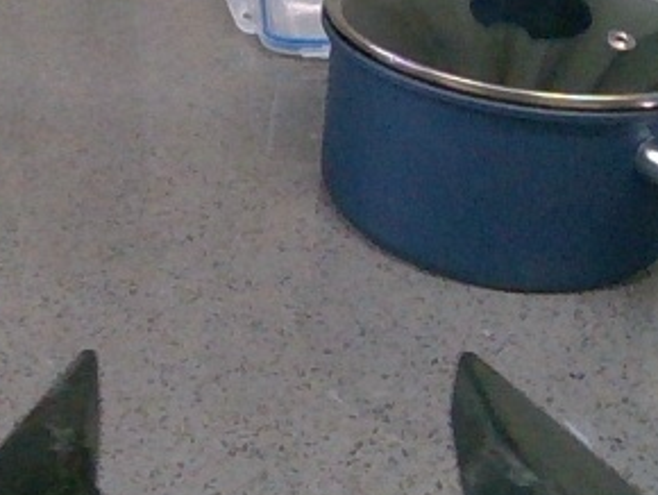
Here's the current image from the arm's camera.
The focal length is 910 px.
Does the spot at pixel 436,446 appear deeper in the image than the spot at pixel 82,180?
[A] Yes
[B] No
B

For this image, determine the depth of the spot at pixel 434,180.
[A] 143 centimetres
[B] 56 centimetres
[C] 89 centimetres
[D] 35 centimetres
D

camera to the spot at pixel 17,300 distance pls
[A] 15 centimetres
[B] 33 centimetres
B

